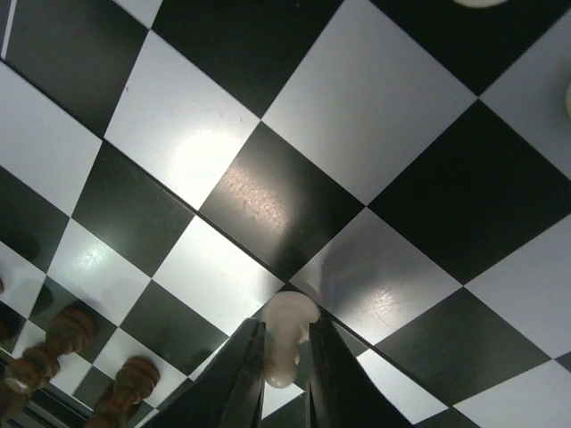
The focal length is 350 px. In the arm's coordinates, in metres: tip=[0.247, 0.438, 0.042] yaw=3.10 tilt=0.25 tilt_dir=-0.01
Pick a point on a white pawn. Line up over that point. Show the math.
White pawn: pixel (288, 314)
Going straight down, the gripper lands at: (289, 337)
Gap right in the picture ≈ -0.001 m
Gap up in the picture ≈ 0.005 m
Picture right, in the arm's axes = (cos(yaw), sin(yaw)) = (cos(3.10), sin(3.10)) = (-0.999, 0.042)
Picture up, in the arm's axes = (-sin(yaw), cos(yaw)) = (-0.042, -0.999)
Move = gap right × picture right + gap up × picture up = -0.001 × (-0.999, 0.042) + 0.005 × (-0.042, -0.999) = (0.001, -0.005) m
Goal = tip + move = (0.247, 0.438) + (0.001, -0.005) = (0.248, 0.433) m
Distance to move = √(0.001² + (-0.005)²) = 0.005 m
Lined up already (within 0.02 m)? 0.005 < 0.02, so yes
